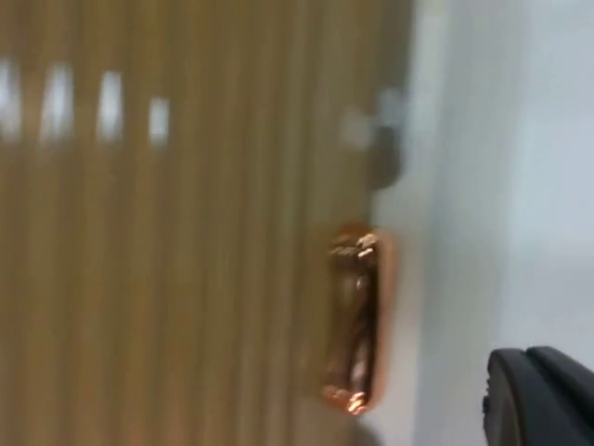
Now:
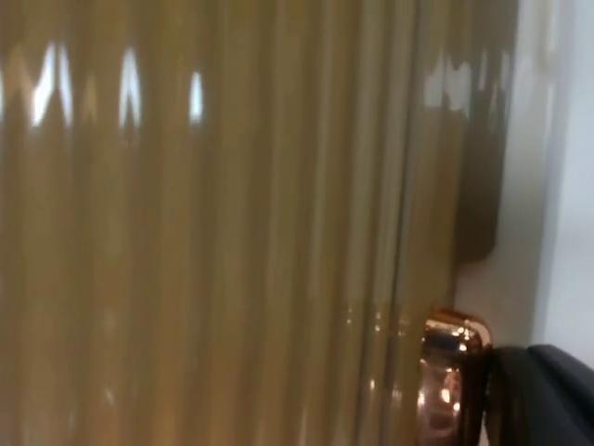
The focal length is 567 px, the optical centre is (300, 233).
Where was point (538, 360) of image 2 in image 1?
on the gripper
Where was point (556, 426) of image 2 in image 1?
on the gripper
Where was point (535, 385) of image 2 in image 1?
on the gripper
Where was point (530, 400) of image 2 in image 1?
on the gripper
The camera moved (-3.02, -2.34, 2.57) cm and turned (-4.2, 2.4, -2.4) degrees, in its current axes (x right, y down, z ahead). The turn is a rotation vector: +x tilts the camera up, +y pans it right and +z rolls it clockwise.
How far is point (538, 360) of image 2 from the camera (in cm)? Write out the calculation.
Same point in image 1: it moves with the camera, so can't triangulate
Depth by eye ≈ 11.0 cm
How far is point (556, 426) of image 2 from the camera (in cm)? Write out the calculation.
Same point in image 1: it moves with the camera, so can't triangulate
Depth by eye ≈ 8.6 cm
